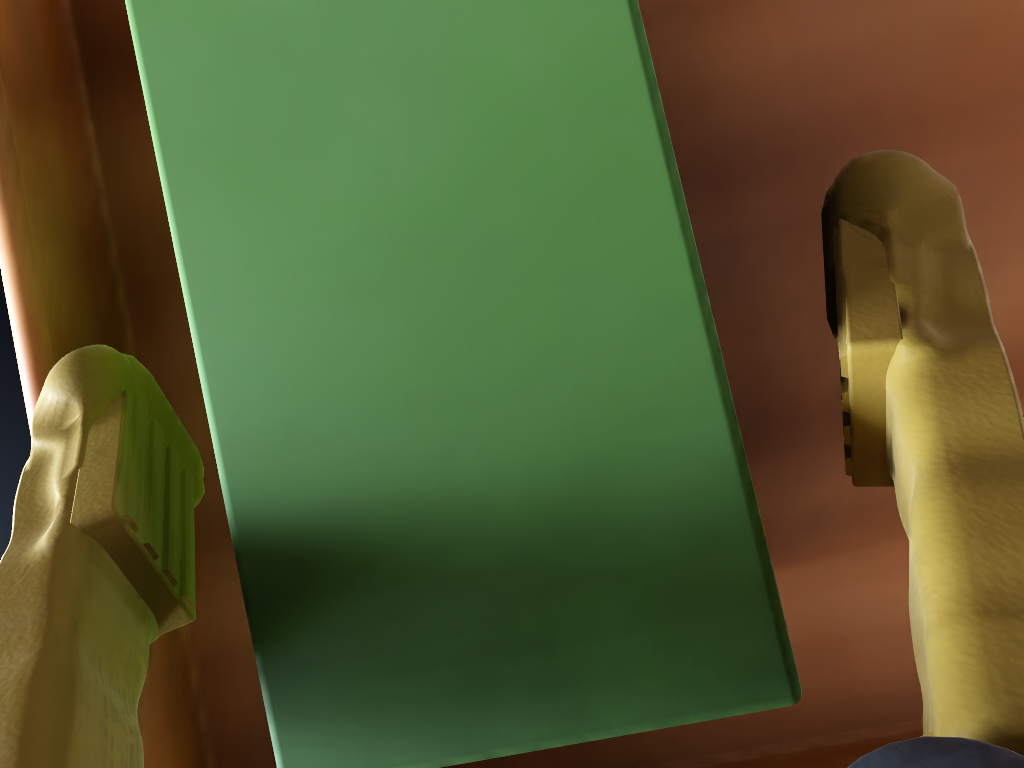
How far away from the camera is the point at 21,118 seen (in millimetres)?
162

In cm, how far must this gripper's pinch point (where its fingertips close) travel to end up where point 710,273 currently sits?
5.2

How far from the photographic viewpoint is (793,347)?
0.162 meters

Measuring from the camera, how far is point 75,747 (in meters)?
0.083

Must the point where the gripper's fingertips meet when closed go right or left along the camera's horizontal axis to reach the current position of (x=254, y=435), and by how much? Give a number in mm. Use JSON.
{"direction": "left", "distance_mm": 26}

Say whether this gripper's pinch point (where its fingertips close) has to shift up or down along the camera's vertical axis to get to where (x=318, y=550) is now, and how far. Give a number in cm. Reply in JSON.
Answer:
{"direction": "down", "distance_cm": 2.7}

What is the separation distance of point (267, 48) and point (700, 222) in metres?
0.090

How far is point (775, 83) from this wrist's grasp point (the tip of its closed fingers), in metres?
0.077

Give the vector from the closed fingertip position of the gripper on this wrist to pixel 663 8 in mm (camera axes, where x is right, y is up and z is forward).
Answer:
(33, 63, 32)

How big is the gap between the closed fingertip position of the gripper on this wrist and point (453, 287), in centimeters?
3.6

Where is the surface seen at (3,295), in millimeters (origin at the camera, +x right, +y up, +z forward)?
(-111, 19, 192)

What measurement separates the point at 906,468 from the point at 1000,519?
0.016 meters

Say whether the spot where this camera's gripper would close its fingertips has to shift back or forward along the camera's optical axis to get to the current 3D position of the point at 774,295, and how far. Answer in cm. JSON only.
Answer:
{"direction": "forward", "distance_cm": 2.8}

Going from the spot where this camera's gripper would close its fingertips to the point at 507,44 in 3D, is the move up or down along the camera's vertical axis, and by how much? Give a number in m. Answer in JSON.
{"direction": "up", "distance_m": 0.030}

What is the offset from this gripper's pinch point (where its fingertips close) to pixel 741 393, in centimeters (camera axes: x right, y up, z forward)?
(4.7, -1.0, 2.8)

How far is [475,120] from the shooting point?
0.100 m

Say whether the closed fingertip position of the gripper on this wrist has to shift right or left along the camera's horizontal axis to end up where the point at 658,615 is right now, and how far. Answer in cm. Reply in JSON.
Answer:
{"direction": "right", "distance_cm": 2.0}

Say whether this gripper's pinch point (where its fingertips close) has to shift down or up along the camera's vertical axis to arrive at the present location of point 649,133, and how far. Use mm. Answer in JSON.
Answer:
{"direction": "up", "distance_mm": 20}

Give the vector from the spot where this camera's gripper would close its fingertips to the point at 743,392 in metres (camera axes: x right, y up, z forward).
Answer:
(0.047, -0.010, 0.028)
